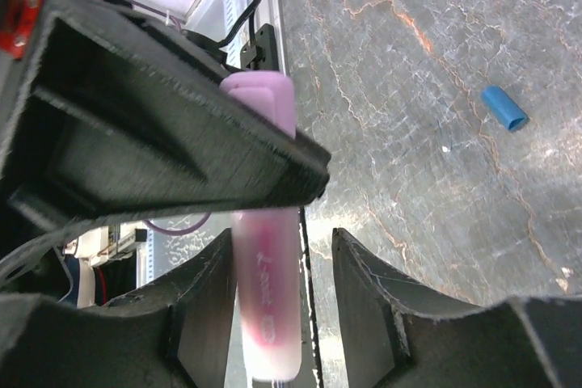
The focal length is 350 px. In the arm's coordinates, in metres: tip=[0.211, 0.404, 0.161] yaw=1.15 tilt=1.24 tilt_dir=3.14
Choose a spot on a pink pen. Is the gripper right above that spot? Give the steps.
Pink pen: at (266, 236)
Spot straight below the gripper: (285, 234)
Error right in the image ≈ 0.022 m (as if seen from straight overhead; perspective puts the point's pixel left of the landing spot)
Error up in the image ≈ -0.002 m
Image right, in the arm's axes = (cos(yaw), sin(yaw)) = (cos(1.15), sin(1.15)) = (0.408, 0.913)
Image up, in the arm's axes = (-sin(yaw), cos(yaw)) = (-0.913, 0.408)
Move = error right × image right + error up × image up = 0.022 × (0.408, 0.913) + (-0.002) × (-0.913, 0.408) = (0.011, 0.019) m
Goal = tip + move = (0.211, 0.404) + (0.011, 0.019) = (0.222, 0.423) m
Length of the move = √(0.011² + 0.019²) = 0.022 m
Lined up (within 0.02 m)? 0.022 ≥ 0.02, so no
